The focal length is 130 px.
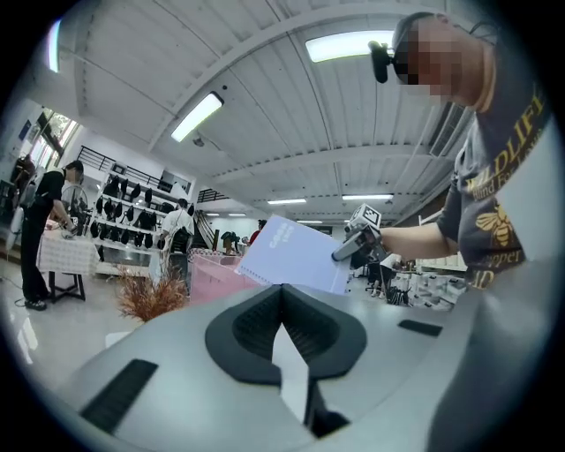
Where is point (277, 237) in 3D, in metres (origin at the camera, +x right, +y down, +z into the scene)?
(-0.010, 0.037, 0.338)

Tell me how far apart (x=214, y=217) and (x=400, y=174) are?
751.6 cm

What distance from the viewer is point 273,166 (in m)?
2.619

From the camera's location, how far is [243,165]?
9.529ft

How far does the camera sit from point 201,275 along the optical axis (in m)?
0.449

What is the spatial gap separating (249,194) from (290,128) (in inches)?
123.98

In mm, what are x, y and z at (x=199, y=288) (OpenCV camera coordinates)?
(-324, 256, 446)

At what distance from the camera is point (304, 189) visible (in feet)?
12.404

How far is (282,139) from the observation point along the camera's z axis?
6.544 ft

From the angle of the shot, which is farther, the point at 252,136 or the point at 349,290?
the point at 349,290

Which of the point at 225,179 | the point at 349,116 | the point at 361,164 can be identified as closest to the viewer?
the point at 349,116

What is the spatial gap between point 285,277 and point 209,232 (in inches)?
270.93

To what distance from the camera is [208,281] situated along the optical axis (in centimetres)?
42.1

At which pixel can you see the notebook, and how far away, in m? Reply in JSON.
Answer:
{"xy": [296, 257], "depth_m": 0.309}

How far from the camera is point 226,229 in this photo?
6100 mm

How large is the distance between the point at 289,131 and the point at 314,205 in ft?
10.628

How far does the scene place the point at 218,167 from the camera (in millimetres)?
3033

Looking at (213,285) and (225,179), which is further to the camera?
(225,179)
